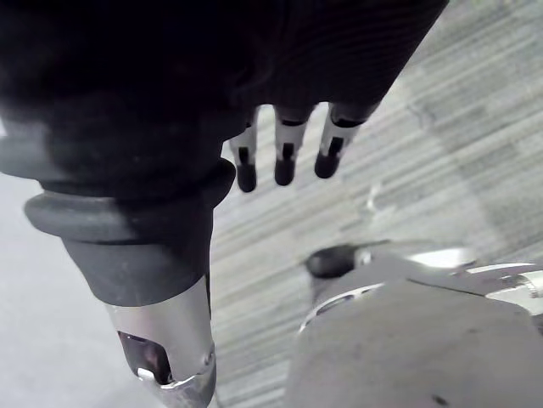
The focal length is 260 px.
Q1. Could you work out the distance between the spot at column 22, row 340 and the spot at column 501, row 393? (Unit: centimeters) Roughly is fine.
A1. 55 cm.

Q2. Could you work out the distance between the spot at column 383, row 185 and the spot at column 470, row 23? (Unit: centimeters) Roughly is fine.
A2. 39 cm.

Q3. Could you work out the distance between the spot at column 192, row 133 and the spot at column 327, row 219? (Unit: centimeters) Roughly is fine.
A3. 54 cm.

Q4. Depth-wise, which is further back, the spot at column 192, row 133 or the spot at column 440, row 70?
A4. The spot at column 440, row 70.

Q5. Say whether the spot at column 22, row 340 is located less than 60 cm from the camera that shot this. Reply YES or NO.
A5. YES.

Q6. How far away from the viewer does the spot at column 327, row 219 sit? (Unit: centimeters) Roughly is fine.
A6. 57 cm.

